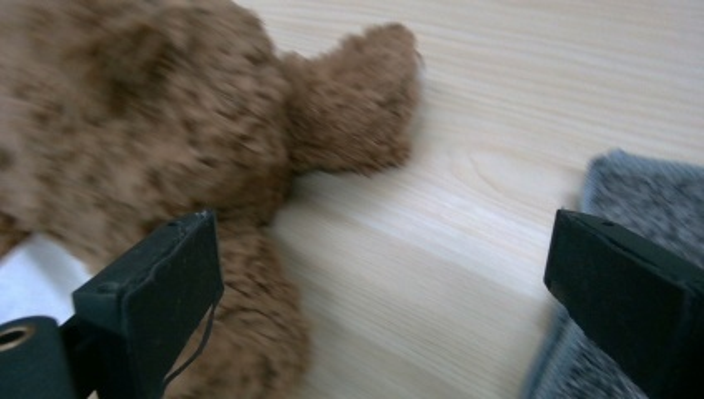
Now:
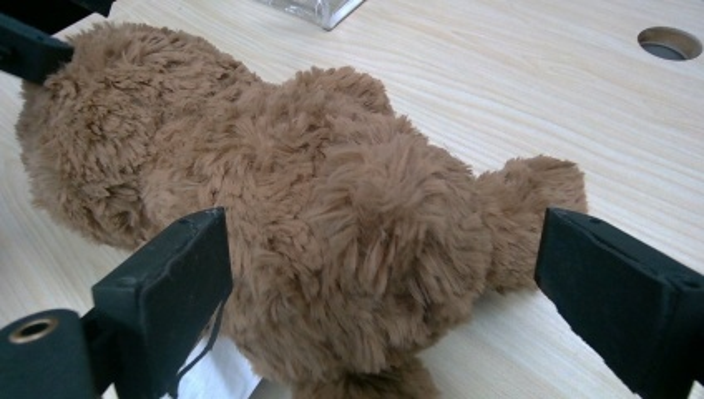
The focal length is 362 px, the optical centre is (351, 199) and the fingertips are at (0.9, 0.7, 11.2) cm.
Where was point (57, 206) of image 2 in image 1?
out of view
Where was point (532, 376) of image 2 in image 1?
[401, 244]
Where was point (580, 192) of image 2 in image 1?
[407, 47]
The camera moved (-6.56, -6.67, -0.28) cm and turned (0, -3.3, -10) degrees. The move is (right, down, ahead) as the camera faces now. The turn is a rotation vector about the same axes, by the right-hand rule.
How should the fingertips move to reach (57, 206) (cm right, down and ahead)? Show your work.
Match in image 1: out of view, so can't triangulate
Depth by eye ≈ 20.1 cm
Right of the camera ≈ -16.5 cm
Down from the camera ≈ 0.4 cm
Offset = (right, down, depth) − fingertips = (-16.5, 0.4, 20.1) − (0.9, 0.7, 11.2) = (-17.4, -0.3, 8.9) cm
Between the fingers? no
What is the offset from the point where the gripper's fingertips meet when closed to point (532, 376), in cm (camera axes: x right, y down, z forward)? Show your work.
Match in image 1: (401, 244)
Lens distortion: small
Corrected for the turn = (401, 244) rotated by (0, 3.3, 10) degrees = (414, 254)
Disparity in y = 254 − 376 = -122 px
Pixels from centre = 254 − 199 = 55 px
Depth = (focal length × move down − pixels from centre × move ahead) ÷ disparity = (362 × (-6.67) − 55 × (-0.28)) ÷ (-122) = (-2414.54 − (-15.4)) ÷ (-122) = -2399.14 ÷ (-122) = 19.7 cm
Right of the camera ≈ 10.0 cm
Down from the camera ≈ 9.7 cm
Offset = (right, down, depth) − fingertips = (10.0, 9.7, 19.7) − (0.9, 0.7, 11.2) = (9.1, 9.0, 8.5) cm
Between the fingers? no
